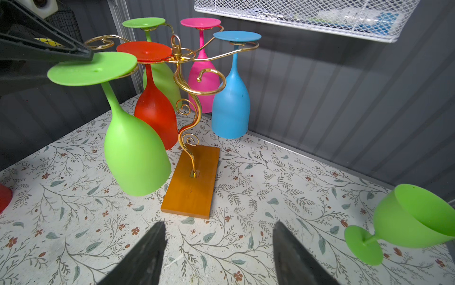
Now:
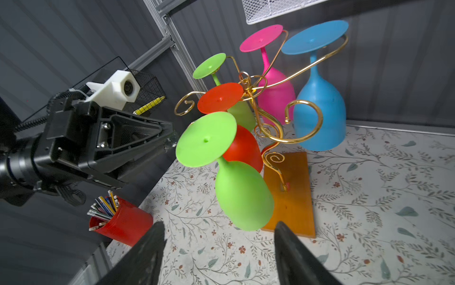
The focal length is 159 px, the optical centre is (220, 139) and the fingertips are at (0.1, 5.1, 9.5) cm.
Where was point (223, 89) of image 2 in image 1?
[152, 46]
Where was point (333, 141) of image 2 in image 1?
[237, 131]
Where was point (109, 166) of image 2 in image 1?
out of view
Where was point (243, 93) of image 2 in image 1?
[170, 56]
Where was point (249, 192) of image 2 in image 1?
[143, 150]
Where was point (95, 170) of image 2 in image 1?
out of view
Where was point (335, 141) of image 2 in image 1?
[238, 132]
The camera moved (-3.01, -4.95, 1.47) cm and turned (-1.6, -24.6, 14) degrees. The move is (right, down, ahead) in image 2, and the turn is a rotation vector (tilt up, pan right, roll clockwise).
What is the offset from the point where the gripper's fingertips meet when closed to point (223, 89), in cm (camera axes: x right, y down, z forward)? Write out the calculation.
In image 1: (152, 46)
Lens distortion: small, but non-square pixels can throw off triangulation
Depth ≈ 25.9 cm
Right of the camera ≈ 0.5 cm
Down from the camera ≈ -7.7 cm
From the fingertips = (right, down, depth) - fingertips = (0.5, -7.7, 25.9) - (0.1, 5.1, 9.5) = (0.4, -12.8, 16.4) cm
Would closing now pinch that exact spot? no
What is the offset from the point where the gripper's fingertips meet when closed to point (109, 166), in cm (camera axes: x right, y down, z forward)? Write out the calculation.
In image 1: out of view, so can't triangulate
Depth ≈ 15.3 cm
Right of the camera ≈ -10.6 cm
Down from the camera ≈ 2.4 cm
From the fingertips = (right, down, depth) - fingertips = (-10.6, 2.4, 15.3) - (0.1, 5.1, 9.5) = (-10.7, -2.7, 5.8) cm
Would closing now pinch that exact spot? no
